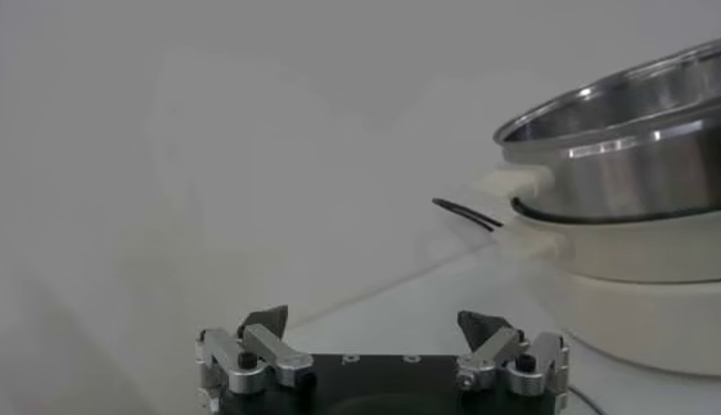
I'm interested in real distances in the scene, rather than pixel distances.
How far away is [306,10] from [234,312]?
492 mm

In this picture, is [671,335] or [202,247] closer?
[671,335]

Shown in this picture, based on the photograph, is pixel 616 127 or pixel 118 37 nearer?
pixel 616 127

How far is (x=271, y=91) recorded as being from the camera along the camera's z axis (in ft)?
2.10

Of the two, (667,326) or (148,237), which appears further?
(148,237)

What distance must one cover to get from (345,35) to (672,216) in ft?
1.62

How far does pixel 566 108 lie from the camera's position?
1.652ft

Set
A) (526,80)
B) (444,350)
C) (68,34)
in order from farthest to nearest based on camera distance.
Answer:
(526,80), (68,34), (444,350)

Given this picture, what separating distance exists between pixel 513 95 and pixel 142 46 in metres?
0.57

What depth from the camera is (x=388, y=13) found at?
641 millimetres

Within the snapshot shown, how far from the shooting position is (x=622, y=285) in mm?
356

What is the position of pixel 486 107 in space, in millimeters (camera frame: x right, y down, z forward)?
(203, -162, 690)

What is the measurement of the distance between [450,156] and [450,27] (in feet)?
0.65

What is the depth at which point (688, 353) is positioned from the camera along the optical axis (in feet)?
1.10

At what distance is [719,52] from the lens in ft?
1.46

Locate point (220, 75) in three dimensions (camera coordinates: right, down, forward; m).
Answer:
(-0.209, -0.197, 0.627)

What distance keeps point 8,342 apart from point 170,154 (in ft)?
1.35

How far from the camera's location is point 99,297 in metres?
0.67

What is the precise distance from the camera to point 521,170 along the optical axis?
381 millimetres

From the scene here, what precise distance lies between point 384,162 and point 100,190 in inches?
17.44

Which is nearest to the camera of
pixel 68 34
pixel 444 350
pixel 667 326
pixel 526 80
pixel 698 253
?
pixel 698 253

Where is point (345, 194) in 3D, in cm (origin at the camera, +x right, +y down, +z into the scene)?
(-2.6, -2.1, 68.7)

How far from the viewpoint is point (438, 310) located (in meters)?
0.61
